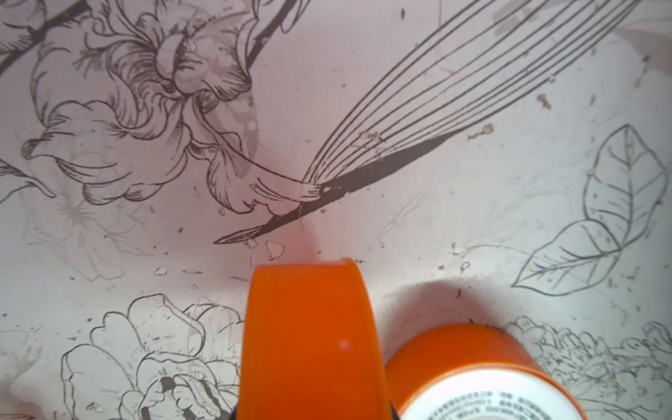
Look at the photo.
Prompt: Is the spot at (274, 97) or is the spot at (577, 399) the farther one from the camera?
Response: the spot at (577, 399)

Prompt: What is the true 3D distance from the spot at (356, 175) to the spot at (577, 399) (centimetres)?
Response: 12.8 cm

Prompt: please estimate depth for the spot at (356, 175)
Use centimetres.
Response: 12.0 cm

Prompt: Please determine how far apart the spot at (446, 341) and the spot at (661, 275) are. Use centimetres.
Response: 8.5 cm

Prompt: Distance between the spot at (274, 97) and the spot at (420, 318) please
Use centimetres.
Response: 9.8 cm

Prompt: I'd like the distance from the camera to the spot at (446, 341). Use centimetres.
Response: 12.3 cm

